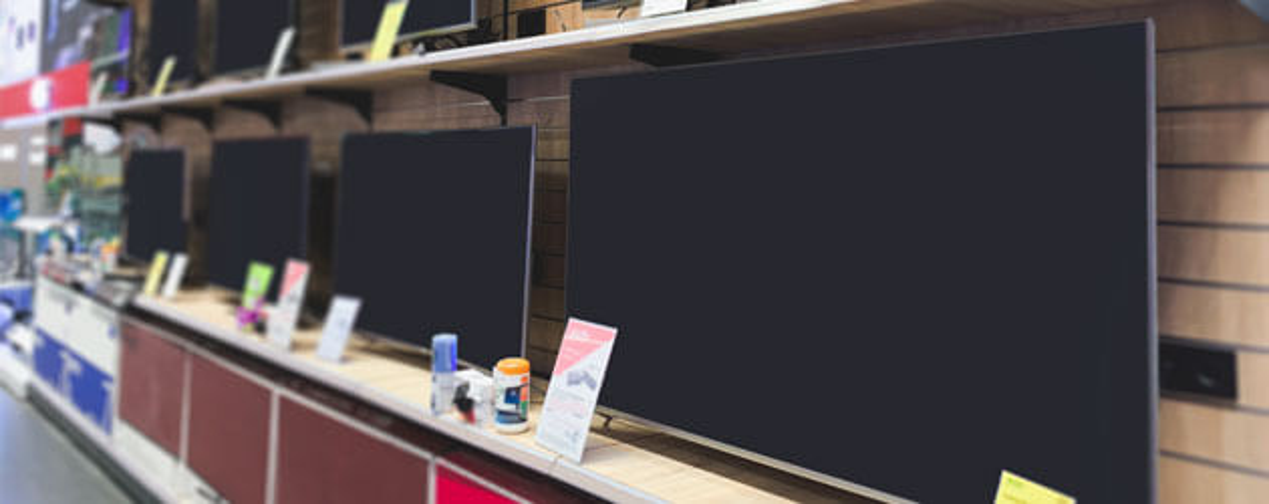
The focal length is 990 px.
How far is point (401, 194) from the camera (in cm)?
218.3
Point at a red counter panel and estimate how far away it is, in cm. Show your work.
Location: (152, 386)
Edges: (139, 325), (174, 456)
Size in the image = √((174 - 139)² + (456 - 325)²) = 136 px
Real size ≈ 39.4 cm
Distance from the camera = focal length · real size / size in the image = 990 · 39.4 / 136 = 286.8 cm
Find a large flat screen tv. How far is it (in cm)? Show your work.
Location: (438, 236)
Edges: (417, 134), (466, 361)
Size in the image = √((466 - 417)² + (361 - 134)²) = 232 px
Real size ≈ 47.9 cm
Distance from the camera = focal length · real size / size in the image = 990 · 47.9 / 232 = 204.4 cm
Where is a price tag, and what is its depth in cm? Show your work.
Location: (575, 388)
Edges: (556, 452), (591, 323)
Size in the image = √((591 - 556)² + (452 - 323)²) = 134 px
Real size ≈ 20.3 cm
Distance from the camera = focal length · real size / size in the image = 990 · 20.3 / 134 = 150.0 cm
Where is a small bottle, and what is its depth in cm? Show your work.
Location: (444, 371)
Edges: (442, 414), (446, 333)
Size in the image = √((446 - 442)² + (414 - 333)²) = 81 px
Real size ≈ 14.0 cm
Distance from the camera = focal length · real size / size in the image = 990 · 14.0 / 81 = 171.1 cm
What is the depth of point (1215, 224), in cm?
122.8
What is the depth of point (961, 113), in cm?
122.7
